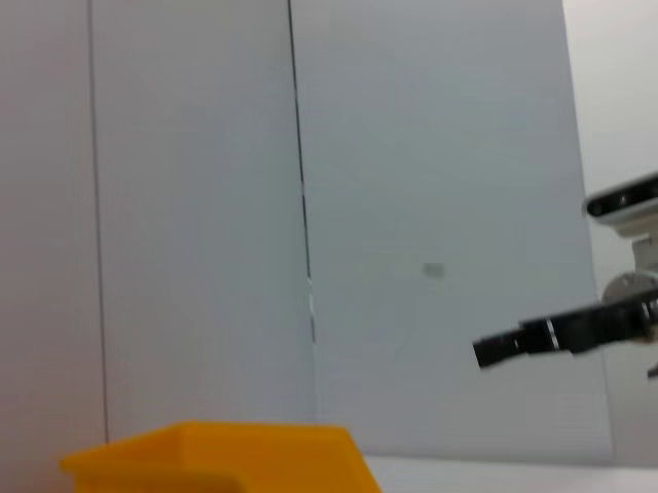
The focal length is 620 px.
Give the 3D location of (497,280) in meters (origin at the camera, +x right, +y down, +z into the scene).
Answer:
(0.236, 0.043, 0.846)

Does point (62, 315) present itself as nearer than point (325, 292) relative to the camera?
Yes

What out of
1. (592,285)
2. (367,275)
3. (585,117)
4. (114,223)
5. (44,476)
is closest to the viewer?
(44,476)

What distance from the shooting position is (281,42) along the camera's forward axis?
97.8 centimetres

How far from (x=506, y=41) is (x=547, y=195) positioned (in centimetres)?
22.1

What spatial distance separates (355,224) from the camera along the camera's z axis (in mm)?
941

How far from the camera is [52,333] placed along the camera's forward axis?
564 millimetres

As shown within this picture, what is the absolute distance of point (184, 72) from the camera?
0.762 m

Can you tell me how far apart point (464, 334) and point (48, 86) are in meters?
0.591

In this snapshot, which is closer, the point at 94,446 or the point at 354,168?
the point at 94,446

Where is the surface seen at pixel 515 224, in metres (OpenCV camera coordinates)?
(0.259, -0.033, 0.840)

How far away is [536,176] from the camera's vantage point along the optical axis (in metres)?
0.832

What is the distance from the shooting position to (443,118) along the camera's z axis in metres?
0.891

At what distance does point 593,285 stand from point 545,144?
19.3cm

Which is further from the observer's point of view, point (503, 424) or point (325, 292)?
point (325, 292)

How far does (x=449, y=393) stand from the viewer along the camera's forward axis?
2.841 feet

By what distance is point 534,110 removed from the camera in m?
0.838

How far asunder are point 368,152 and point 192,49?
297 mm

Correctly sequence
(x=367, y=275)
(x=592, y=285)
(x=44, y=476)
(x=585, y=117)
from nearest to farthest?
(x=44, y=476), (x=592, y=285), (x=367, y=275), (x=585, y=117)

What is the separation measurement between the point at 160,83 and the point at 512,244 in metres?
0.491

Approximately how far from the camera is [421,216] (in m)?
0.898

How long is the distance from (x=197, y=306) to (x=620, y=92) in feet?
4.466

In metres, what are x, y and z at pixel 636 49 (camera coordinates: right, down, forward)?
(0.809, -0.513, 1.622)
